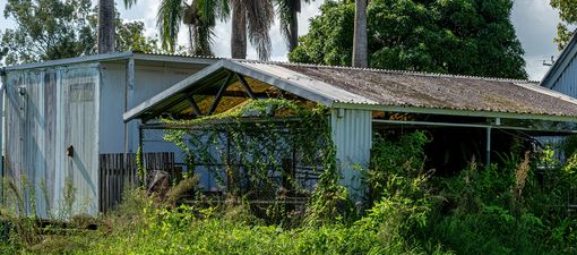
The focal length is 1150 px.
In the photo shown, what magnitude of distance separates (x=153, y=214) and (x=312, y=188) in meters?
2.53

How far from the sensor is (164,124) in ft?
60.2

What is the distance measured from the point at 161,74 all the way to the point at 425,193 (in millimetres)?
6746

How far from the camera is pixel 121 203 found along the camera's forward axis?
17.8 metres

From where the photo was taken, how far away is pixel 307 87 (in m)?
15.8

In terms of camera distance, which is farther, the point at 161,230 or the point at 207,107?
the point at 207,107

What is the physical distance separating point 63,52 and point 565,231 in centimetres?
4607

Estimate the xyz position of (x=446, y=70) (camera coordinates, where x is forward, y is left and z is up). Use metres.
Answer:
(36.52, -5.02, 1.80)

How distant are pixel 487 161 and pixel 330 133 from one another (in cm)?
307

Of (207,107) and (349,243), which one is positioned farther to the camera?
(207,107)

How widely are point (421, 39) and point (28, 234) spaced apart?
2090 centimetres

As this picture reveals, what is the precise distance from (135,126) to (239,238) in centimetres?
679

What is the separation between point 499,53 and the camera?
37003 millimetres

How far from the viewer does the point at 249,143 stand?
56.7ft

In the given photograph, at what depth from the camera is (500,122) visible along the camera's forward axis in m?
18.3

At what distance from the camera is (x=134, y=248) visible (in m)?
14.4

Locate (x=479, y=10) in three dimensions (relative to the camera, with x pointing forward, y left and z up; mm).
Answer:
(37525, -6244, 3820)

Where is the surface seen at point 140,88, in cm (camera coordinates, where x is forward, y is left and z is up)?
(1977, 251, 66)

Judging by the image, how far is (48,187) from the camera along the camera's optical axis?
2140 cm

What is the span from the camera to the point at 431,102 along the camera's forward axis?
55.2 ft

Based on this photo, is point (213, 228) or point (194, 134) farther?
point (194, 134)

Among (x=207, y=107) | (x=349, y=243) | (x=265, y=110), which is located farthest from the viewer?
(x=207, y=107)

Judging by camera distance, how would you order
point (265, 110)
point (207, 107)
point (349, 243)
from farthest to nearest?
point (207, 107) > point (265, 110) > point (349, 243)
